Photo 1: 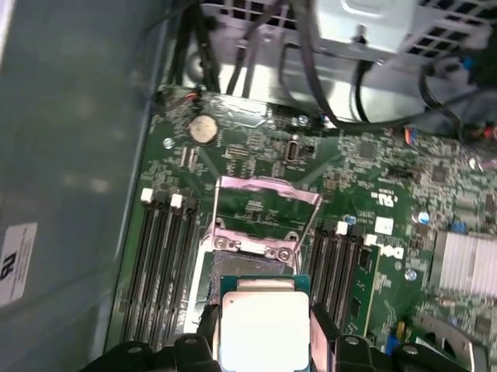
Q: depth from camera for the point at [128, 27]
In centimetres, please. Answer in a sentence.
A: Along the camera's viewing axis, the point at [128, 27] is 17.1 centimetres out.
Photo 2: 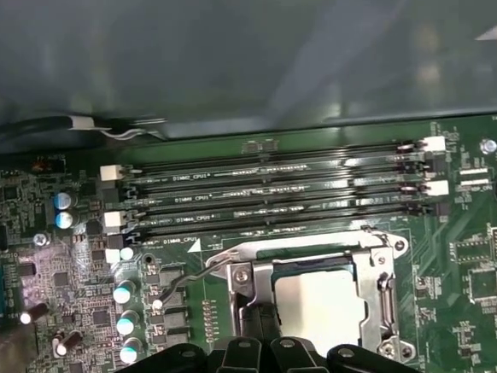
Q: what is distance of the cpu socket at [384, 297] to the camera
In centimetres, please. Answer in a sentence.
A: In camera coordinates, the cpu socket at [384, 297] has a depth of 17.0 centimetres.
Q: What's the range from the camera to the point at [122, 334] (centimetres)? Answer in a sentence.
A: The picture puts the point at [122, 334] at a depth of 15.7 centimetres.
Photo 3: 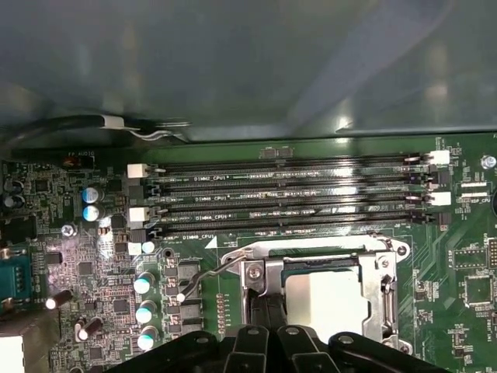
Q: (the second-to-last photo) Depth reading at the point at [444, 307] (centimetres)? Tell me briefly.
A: The scene depth at the point at [444, 307] is 18.0 centimetres.
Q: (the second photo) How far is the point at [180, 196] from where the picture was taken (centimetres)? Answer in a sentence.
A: From the look of it, the point at [180, 196] is 16.5 centimetres from the camera.
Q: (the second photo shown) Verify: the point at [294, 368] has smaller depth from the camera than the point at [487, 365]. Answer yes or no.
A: Yes.
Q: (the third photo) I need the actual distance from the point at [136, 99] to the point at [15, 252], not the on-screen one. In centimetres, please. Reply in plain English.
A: Straight-line distance, the point at [136, 99] to the point at [15, 252]: 11.8 centimetres.
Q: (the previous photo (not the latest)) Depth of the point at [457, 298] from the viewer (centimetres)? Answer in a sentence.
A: From the lens, the point at [457, 298] is about 18.0 centimetres away.
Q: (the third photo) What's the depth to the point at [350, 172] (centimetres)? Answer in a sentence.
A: From the look of it, the point at [350, 172] is 16.5 centimetres from the camera.
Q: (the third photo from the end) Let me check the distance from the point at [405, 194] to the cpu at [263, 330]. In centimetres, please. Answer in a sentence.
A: The straight-line distance between the point at [405, 194] and the cpu at [263, 330] is 15.6 centimetres.
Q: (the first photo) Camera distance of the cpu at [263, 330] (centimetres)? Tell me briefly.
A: The cpu at [263, 330] sits 14.6 centimetres from the camera.
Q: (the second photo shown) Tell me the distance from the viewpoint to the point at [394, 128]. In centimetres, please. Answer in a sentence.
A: The range from the camera to the point at [394, 128] is 17.3 centimetres.
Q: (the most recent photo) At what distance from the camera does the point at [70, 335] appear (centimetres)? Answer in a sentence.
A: Relative to the camera, the point at [70, 335] sits at a depth of 16.1 centimetres.
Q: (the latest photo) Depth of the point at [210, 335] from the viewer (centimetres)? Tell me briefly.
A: The point at [210, 335] sits 10.5 centimetres from the camera.
